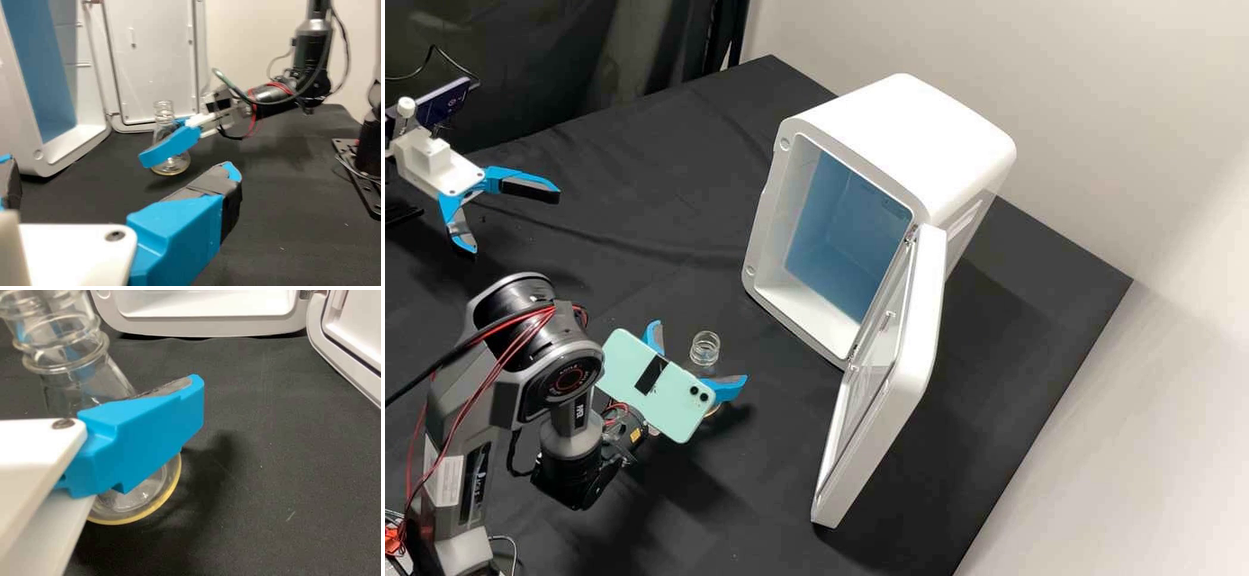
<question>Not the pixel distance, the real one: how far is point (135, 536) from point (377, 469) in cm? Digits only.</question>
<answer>16.8</answer>
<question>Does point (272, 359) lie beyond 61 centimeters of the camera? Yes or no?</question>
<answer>No.</answer>
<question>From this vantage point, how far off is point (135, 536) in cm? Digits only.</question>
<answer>16.7</answer>
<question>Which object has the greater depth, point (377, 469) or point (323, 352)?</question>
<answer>point (323, 352)</answer>
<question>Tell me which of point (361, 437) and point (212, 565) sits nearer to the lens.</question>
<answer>point (212, 565)</answer>
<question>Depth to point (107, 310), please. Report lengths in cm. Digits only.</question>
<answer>33.1</answer>
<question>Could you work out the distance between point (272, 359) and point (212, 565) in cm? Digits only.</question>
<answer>21.6</answer>
